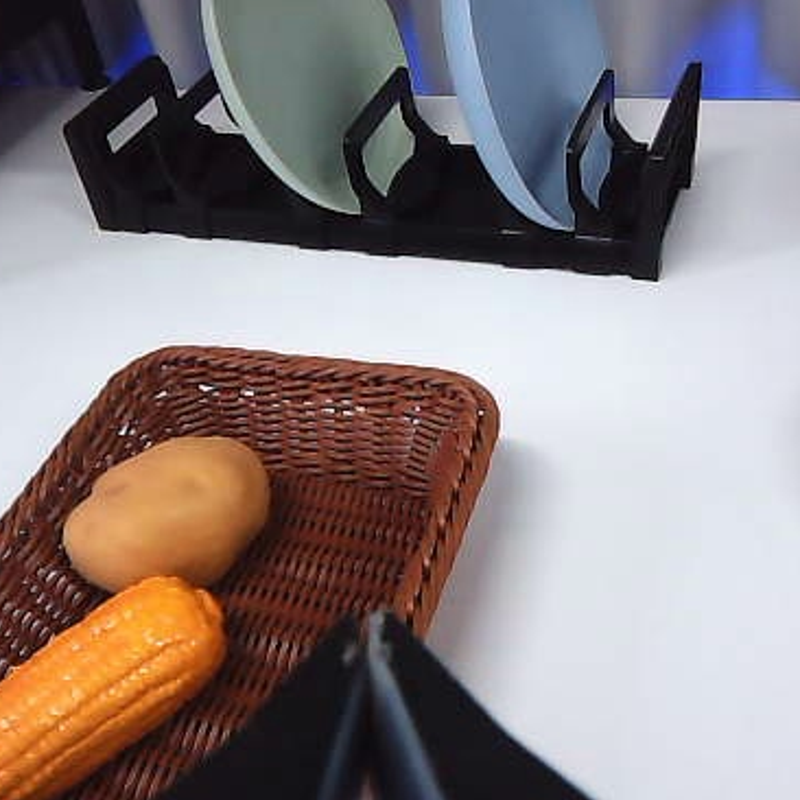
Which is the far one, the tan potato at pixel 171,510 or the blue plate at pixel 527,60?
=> blue plate
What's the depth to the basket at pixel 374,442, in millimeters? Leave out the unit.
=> 468
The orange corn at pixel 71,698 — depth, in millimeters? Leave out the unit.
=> 359
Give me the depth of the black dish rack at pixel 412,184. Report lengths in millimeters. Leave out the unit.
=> 666
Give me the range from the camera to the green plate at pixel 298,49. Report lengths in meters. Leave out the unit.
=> 0.646
